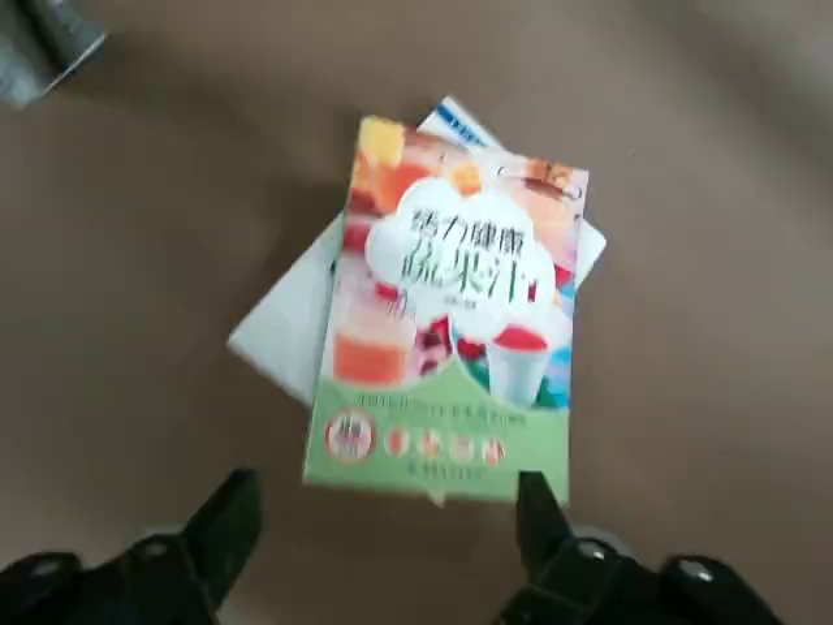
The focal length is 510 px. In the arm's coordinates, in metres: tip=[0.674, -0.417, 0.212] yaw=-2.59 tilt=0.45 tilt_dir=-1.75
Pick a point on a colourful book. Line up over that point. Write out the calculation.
Colourful book: at (444, 391)
Spot straight below the gripper: (328, 453)
Error right in the picture ≈ 0.076 m
Error up in the picture ≈ 0.039 m
Picture right, in the arm's axes = (cos(yaw), sin(yaw)) = (cos(-2.59), sin(-2.59)) = (-0.852, -0.524)
Picture up, in the arm's axes = (-sin(yaw), cos(yaw)) = (0.524, -0.852)
Move = error right × picture right + error up × picture up = 0.076 × (-0.852, -0.524) + 0.039 × (0.524, -0.852) = (-0.044, -0.073) m
Target = tip + move = (0.674, -0.417) + (-0.044, -0.073) = (0.630, -0.490) m
Length of the move = √((-0.044)² + (-0.073)²) = 0.085 m
Lined up already (within 0.02 m)? 0.085 ≥ 0.02, so no
